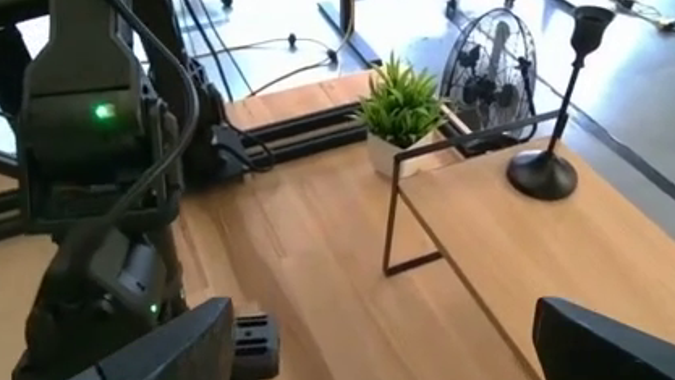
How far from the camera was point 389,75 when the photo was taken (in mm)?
689

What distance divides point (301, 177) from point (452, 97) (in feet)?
4.057

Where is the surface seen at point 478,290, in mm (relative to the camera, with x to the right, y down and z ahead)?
(117, 83, 428)

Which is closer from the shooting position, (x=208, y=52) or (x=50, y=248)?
(x=50, y=248)

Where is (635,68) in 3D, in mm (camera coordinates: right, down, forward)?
(1511, -614, 2670)

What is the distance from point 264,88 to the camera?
8.246 feet

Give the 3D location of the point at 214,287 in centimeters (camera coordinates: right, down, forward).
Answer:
(-14.5, 11.5, 61.3)

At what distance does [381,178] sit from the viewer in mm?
753

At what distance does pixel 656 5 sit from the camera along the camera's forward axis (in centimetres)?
316.6

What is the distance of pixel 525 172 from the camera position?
0.518 metres

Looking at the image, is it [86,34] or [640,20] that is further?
[640,20]

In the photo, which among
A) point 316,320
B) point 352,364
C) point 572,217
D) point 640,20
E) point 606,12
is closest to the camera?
point 606,12

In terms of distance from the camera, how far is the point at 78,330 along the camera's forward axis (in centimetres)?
25.3

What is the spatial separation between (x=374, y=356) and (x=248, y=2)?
3.005m

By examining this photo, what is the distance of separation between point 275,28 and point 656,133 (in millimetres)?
1964

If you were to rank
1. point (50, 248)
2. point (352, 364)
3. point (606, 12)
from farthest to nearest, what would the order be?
point (50, 248)
point (352, 364)
point (606, 12)

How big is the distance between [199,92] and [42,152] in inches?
15.25

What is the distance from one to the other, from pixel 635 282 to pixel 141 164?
0.396 m

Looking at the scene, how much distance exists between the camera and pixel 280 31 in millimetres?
2923

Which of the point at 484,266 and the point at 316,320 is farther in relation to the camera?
the point at 316,320

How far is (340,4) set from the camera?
285.2 cm

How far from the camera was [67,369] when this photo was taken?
261 mm

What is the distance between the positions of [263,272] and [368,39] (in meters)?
2.410
